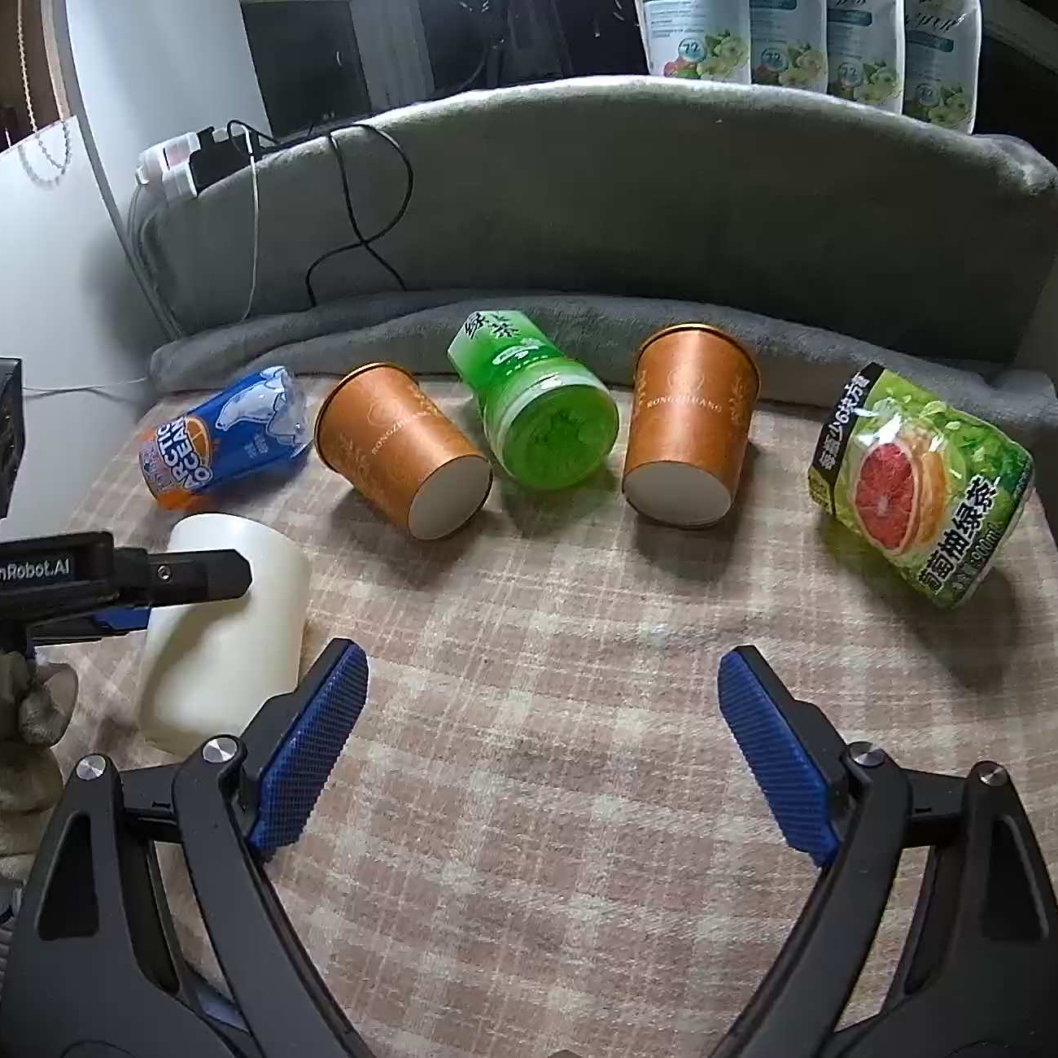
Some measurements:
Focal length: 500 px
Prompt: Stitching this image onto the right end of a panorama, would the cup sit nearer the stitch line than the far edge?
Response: Yes

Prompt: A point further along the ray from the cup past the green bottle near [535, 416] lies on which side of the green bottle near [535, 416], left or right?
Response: Right

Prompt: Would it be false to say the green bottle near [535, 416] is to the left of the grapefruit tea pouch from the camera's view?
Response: No

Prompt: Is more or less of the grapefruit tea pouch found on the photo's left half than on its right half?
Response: Less

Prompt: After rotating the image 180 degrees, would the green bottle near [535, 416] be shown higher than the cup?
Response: No

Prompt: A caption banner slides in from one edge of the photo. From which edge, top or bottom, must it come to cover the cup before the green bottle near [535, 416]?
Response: Bottom

